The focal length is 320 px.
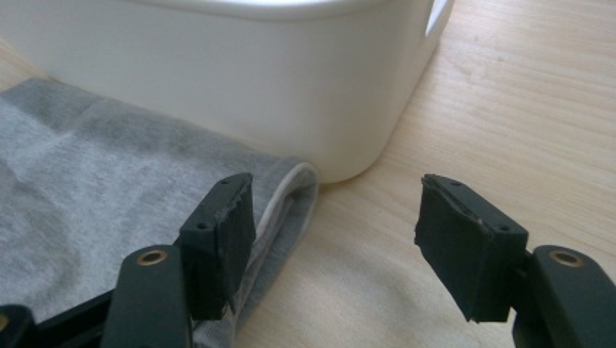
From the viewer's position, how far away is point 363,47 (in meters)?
0.091

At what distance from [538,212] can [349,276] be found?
0.093 metres

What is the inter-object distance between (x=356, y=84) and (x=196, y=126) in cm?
9.3

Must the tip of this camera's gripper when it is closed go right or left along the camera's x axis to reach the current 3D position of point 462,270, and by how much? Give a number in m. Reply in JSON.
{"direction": "right", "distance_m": 0.029}

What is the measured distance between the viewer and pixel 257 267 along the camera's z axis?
13.4 centimetres

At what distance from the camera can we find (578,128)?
0.169m

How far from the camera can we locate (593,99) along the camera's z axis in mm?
179

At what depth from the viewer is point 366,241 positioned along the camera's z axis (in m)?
0.141

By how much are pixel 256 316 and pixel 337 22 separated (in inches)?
4.40

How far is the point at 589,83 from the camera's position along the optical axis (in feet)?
0.609

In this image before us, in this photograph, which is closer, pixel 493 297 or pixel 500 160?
pixel 493 297

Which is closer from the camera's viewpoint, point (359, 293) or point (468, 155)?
point (359, 293)

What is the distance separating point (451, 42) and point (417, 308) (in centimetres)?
18.1

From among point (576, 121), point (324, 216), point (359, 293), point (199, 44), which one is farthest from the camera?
point (576, 121)

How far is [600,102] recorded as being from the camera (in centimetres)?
17.7

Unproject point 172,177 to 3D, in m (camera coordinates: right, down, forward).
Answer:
(-0.061, 0.002, 0.143)

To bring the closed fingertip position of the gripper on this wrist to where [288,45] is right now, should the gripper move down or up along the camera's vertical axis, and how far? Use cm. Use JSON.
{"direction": "up", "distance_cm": 4.3}

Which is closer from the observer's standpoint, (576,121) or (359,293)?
(359,293)

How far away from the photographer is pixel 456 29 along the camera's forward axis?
22.5 centimetres

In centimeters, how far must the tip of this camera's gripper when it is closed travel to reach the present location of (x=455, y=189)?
4.1

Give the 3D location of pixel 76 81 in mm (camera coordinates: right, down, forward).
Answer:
(-140, -56, 190)

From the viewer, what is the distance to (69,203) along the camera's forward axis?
5.67 inches

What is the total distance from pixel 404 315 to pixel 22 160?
0.201 m

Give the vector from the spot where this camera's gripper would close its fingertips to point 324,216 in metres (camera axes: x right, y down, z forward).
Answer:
(-0.001, 0.014, 0.038)

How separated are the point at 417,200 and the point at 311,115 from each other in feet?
0.235

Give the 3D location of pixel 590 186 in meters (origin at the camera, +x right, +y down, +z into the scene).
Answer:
(0.135, 0.006, 0.150)

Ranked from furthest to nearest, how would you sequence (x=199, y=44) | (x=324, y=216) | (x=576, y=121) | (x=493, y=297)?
(x=576, y=121) → (x=324, y=216) → (x=199, y=44) → (x=493, y=297)
